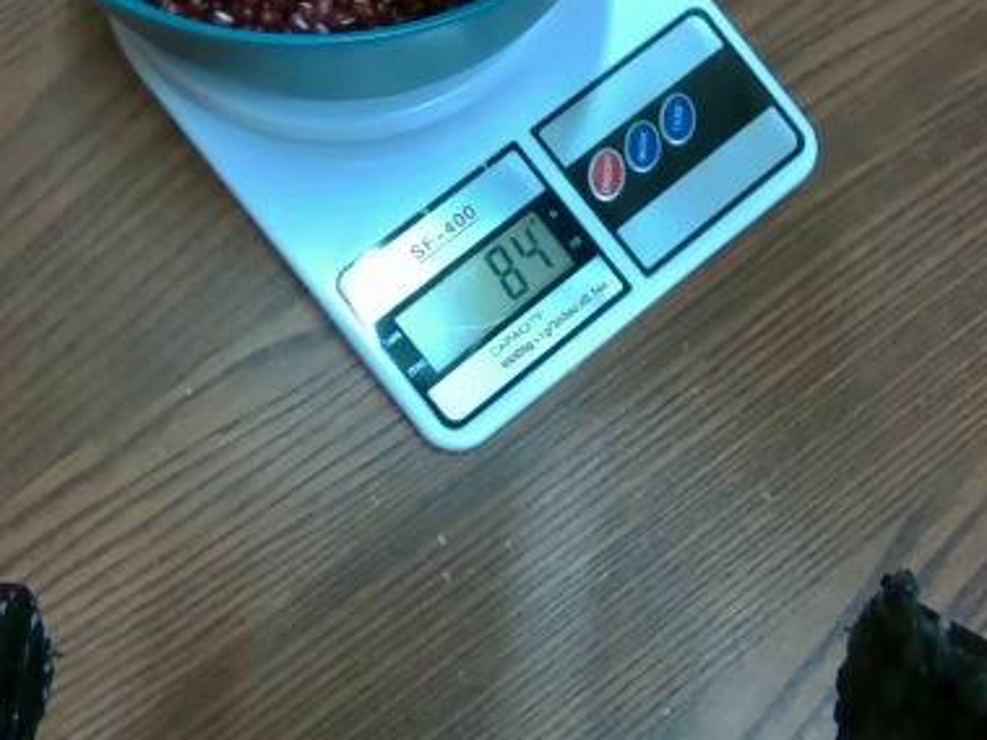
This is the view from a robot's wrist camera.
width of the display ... 20 millimeters
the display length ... 51 millimeters
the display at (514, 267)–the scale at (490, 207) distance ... 19 millimeters
